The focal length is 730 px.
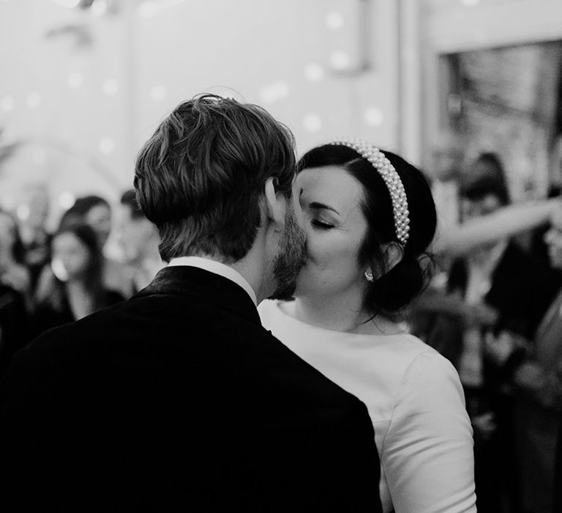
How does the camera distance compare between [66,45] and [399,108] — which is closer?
[399,108]

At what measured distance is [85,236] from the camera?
3949mm

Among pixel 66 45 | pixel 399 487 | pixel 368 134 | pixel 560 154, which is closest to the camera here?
pixel 399 487

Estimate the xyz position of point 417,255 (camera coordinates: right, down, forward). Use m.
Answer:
(0.31, 0.00, 1.65)

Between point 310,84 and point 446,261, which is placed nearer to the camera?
point 446,261

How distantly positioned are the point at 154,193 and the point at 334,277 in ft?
1.75

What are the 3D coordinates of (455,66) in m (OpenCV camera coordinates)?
(0.65, -0.71, 2.70)

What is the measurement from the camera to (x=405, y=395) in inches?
55.5

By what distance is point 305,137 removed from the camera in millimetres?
3148

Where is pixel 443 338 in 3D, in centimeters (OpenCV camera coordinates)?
(59, 30, 264)

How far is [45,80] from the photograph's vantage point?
14.2 feet

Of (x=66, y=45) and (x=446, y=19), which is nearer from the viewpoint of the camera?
(x=446, y=19)

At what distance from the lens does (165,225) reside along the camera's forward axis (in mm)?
1163

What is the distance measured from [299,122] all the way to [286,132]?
6.64ft

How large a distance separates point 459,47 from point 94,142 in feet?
7.35

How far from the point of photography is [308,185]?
155 cm

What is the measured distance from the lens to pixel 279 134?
3.82 ft

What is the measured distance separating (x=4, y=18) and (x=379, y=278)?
12.5 feet

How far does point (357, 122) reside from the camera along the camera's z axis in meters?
3.00

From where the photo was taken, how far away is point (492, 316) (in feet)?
8.44

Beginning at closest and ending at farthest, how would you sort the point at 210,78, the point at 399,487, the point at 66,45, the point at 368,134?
1. the point at 399,487
2. the point at 368,134
3. the point at 210,78
4. the point at 66,45

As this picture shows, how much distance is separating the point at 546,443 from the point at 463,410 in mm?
1250

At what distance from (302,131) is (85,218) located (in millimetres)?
1455
